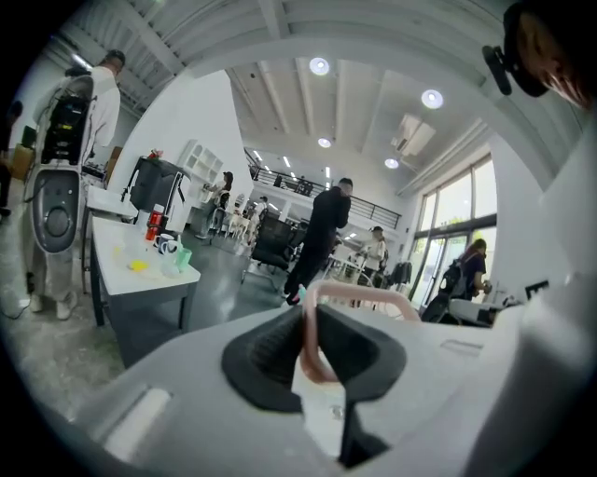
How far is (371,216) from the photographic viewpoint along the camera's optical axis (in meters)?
6.014

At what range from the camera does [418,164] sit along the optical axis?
170.58 inches

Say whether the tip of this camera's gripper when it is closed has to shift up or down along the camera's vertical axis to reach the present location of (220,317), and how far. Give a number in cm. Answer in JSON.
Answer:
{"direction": "down", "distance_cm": 62.9}

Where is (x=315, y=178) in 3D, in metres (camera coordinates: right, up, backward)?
(0.567, 3.180, -7.510)

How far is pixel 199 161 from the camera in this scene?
244.6 cm

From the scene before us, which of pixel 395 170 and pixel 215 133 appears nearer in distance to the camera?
pixel 215 133

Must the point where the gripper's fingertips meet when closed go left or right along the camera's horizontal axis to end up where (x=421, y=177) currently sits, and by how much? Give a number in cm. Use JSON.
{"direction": "right", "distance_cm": 426.6}

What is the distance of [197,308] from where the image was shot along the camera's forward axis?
0.916 m

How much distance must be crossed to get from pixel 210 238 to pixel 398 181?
786.6 centimetres

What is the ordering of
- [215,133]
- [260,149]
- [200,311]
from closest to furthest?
[200,311] → [215,133] → [260,149]

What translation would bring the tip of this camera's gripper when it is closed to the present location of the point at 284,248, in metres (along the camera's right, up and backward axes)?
(-0.322, -0.145, -2.020)

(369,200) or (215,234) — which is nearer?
(215,234)

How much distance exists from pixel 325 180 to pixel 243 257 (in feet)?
20.414

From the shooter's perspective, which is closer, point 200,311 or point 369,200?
point 200,311

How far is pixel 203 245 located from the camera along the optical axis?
7.776ft

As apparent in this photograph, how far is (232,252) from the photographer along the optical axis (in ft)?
9.219

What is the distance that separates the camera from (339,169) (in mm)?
6361

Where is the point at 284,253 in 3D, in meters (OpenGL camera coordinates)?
(-0.328, -0.285, -2.126)

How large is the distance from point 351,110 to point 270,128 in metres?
4.319

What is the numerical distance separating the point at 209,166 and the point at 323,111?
5042 mm

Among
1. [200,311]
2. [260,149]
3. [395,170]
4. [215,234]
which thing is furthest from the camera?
[260,149]

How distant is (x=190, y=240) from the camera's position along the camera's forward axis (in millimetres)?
2229

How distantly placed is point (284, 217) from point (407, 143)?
550.2 centimetres

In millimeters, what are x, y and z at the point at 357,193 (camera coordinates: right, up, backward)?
(2422, 1959, -6190)

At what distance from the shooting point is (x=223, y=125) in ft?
8.522

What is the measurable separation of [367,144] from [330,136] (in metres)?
1.843

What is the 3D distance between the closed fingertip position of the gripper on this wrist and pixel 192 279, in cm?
69.6
